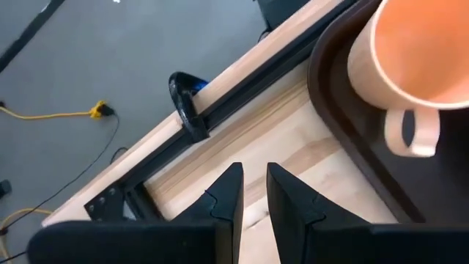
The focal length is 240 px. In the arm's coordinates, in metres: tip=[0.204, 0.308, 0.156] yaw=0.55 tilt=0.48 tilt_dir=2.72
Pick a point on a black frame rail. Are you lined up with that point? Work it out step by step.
Black frame rail: at (219, 103)
Going straight down, the gripper lands at: (286, 157)
Offset right in the picture ≈ -0.066 m
Offset up in the picture ≈ 0.058 m
Picture right, in the arm's axes = (cos(yaw), sin(yaw)) = (cos(0.55), sin(0.55)) = (0.853, 0.523)
Picture up, in the arm's axes = (-sin(yaw), cos(yaw)) = (-0.523, 0.853)
Move = offset right × picture right + offset up × picture up = -0.066 × (0.853, 0.523) + 0.058 × (-0.523, 0.853) = (-0.087, 0.015) m
Goal = tip + move = (0.204, 0.308) + (-0.087, 0.015) = (0.117, 0.323) m
Length of the move = √((-0.087)² + 0.015²) = 0.088 m
Lined up (within 0.02 m)? 0.088 ≥ 0.02, so no
